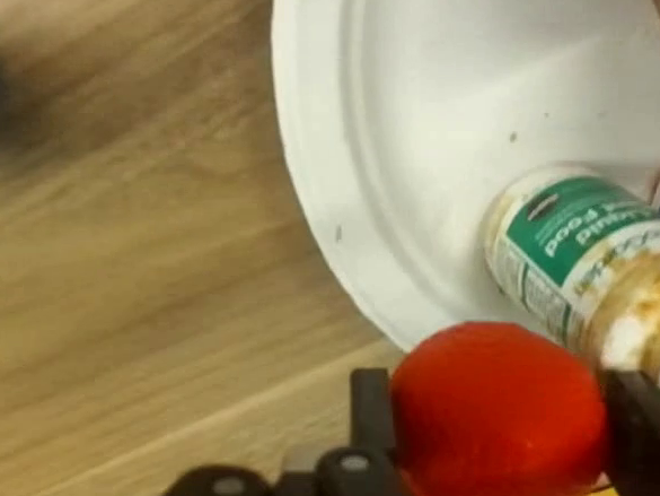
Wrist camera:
Measured from the camera, the closer of the small rounded orange-red plushie at (x=499, y=420) and the surface at (x=251, y=104) is the small rounded orange-red plushie at (x=499, y=420).
The surface at (x=100, y=198) sits 22.6 centimetres from the camera.
Of the surface at (x=448, y=464) and the surface at (x=205, y=480), the lower depth value goes to the surface at (x=205, y=480).
The depth of the surface at (x=89, y=10) is 20.7 centimetres.
The depth at the surface at (x=328, y=57) is 19.6 centimetres.
